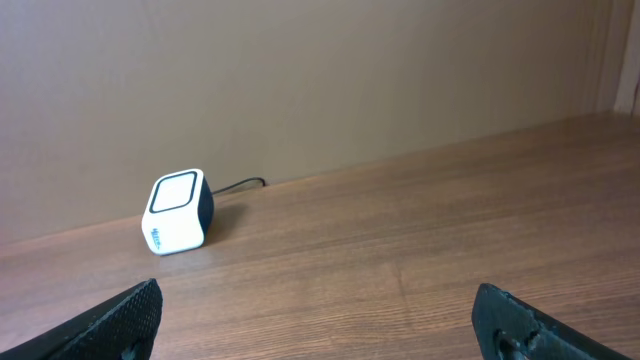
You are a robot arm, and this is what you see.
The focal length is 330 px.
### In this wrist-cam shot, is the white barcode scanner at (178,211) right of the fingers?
No

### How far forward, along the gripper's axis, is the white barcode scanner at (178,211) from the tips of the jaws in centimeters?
Approx. 34.4 cm

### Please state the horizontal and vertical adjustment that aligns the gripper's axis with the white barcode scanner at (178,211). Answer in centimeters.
20.9 cm left; 17.3 cm down

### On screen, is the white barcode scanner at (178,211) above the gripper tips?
Yes

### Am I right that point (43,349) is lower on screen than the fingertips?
Yes

